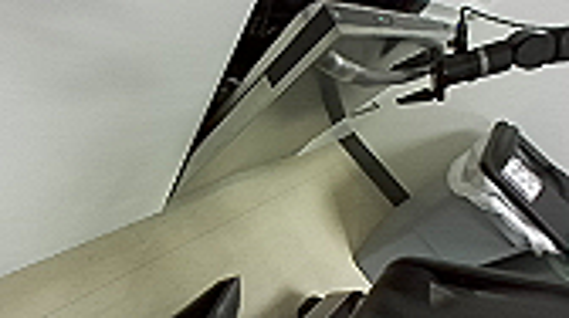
**Question:** Compute the depth of the surface at (353,211) in camera coordinates. Reply in plain English.
**Answer:** The depth is 4.8 feet.

**Question:** How far is the surface at (187,208) to the surface at (289,228)? Reply in plain English.
**Answer:** Approximately 1.3 feet.

**Question:** Need the closer of the surface at (330,187) and the surface at (289,228) to the camera. Reply in plain English.
**Answer:** That would be the surface at (289,228).

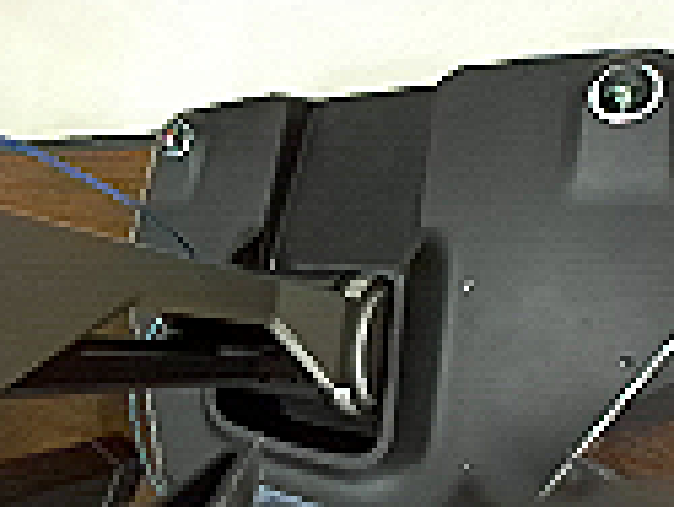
**Question:** Compute the depth of the surface at (283,353) in camera coordinates. Reply in plain English.
**Answer:** The depth is 1.3 feet.

**Question:** How far is the surface at (590,256) to the surface at (412,261)? Reply in plain English.
**Answer:** Approximately 0.5 feet.

**Question:** Need the closer of the surface at (563,310) and the surface at (493,121) to the camera. Reply in plain English.
**Answer:** That would be the surface at (563,310).

